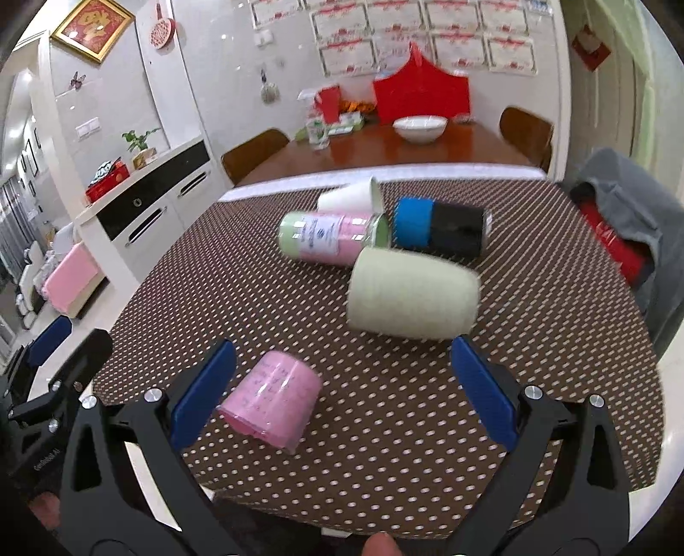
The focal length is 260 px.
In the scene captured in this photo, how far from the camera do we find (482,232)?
0.862ft

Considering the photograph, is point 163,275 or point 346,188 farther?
point 163,275

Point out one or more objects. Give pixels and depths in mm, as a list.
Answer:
- pale green ribbed cup (412, 294): 201 mm
- translucent pink plastic cup (273, 406): 158 mm

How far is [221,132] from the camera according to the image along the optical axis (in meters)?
1.36

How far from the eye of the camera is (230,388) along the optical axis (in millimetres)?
230

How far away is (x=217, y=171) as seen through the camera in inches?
60.40

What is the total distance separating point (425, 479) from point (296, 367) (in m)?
0.13

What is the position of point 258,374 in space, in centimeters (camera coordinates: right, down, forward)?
(-6.4, 8.2, 17.9)

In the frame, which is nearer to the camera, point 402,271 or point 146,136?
point 402,271

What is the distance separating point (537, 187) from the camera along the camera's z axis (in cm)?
40.6

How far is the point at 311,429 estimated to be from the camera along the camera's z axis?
19.0cm

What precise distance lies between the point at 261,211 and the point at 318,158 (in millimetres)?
318

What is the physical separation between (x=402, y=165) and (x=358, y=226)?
1.201 feet

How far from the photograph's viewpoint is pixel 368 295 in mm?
210

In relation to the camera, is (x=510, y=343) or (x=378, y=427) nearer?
(x=378, y=427)

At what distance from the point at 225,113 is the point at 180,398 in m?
1.66

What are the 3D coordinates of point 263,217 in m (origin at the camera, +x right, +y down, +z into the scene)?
(-0.157, -0.091, 0.499)

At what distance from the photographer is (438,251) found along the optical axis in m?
0.31
